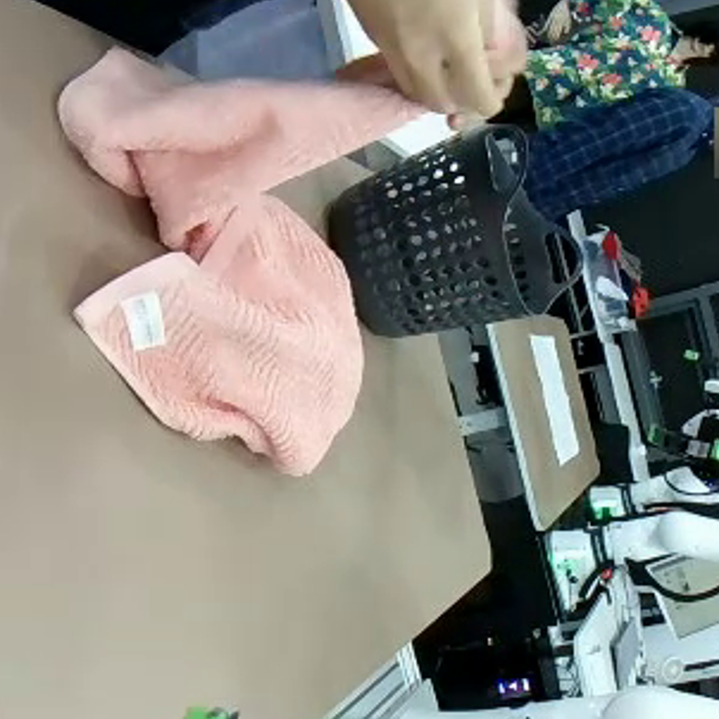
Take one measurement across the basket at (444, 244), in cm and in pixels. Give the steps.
Physical size ≈ 20.8 cm
Edge pixels: (421, 153), (483, 323)
Size in pixels = √((483 - 421)² + (323 - 153)²) = 181 px
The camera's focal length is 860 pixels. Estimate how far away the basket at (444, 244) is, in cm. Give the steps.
Depth = focal length × physical size / size in pixels = 860 × 20.8 / 181 = 98.8 cm
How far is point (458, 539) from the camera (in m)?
1.16
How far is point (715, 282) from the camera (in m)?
4.76
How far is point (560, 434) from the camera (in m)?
2.56
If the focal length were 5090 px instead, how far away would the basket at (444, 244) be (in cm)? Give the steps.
Depth = focal length × physical size / size in pixels = 5090 × 20.8 / 181 = 584.9 cm
